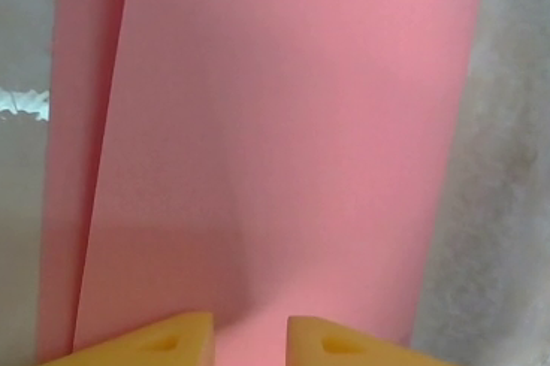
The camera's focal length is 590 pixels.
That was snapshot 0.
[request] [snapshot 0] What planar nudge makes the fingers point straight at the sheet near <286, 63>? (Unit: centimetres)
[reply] 0.6 centimetres right / 3.9 centimetres up.
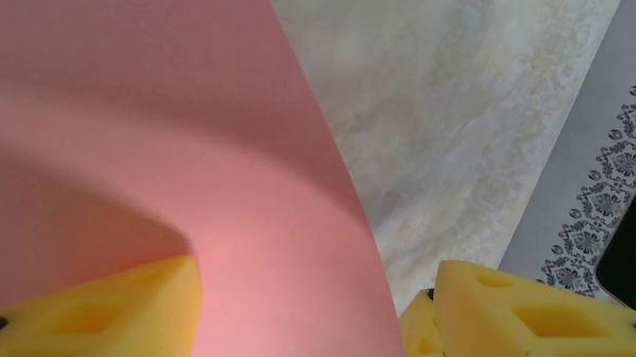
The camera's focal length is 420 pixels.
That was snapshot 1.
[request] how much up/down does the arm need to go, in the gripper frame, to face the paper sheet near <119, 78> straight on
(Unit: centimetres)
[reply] 4.3 centimetres up.
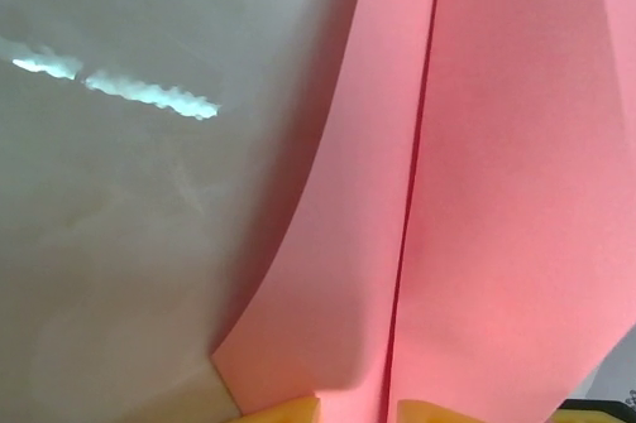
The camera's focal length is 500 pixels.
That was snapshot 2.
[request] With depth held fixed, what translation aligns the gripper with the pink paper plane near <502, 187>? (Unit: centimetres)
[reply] 2.4 centimetres right / 4.3 centimetres up.
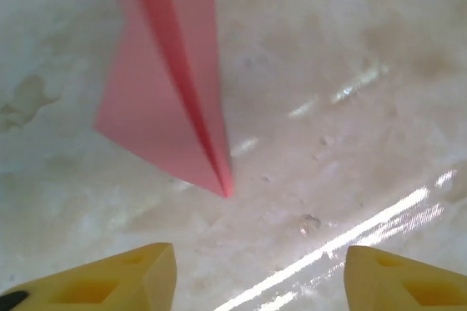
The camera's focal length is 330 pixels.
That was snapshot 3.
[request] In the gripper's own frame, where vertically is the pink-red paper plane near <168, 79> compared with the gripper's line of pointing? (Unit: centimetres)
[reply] 1.1 centimetres up.
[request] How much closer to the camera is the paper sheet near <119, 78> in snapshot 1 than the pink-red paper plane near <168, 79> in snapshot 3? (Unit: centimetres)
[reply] 14.0 centimetres.
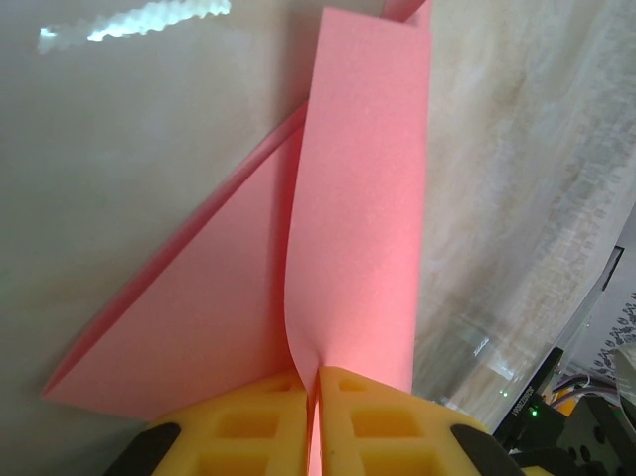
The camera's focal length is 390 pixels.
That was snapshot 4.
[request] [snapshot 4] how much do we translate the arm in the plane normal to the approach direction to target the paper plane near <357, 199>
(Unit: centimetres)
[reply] 0.8 centimetres right / 4.8 centimetres up.
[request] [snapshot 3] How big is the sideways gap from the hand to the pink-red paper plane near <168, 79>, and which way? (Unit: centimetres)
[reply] 6.4 centimetres left.
